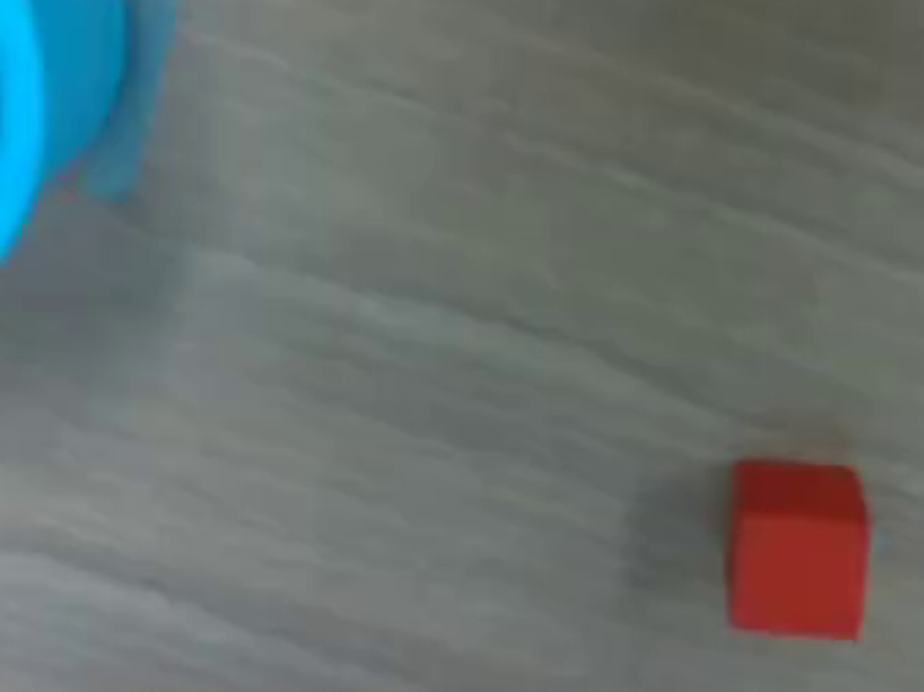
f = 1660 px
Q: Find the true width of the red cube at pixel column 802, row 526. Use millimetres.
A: Something like 26 millimetres.
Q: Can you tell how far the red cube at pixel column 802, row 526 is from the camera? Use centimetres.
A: Roughly 31.8 centimetres from the viewpoint.
